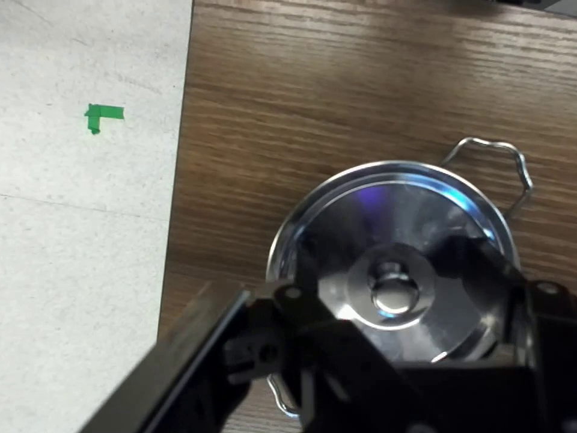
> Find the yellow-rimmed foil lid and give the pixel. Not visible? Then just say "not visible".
not visible
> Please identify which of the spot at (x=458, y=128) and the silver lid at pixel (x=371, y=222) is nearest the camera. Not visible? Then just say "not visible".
the silver lid at pixel (x=371, y=222)
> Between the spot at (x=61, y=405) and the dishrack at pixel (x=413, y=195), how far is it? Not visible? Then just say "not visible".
not visible
